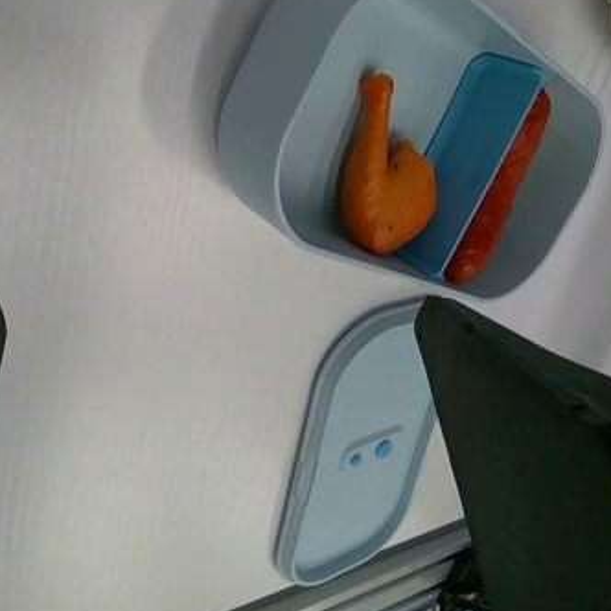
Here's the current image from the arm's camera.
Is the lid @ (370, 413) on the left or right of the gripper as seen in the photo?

right

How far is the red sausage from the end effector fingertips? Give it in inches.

8.0

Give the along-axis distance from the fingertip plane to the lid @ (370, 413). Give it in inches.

3.5

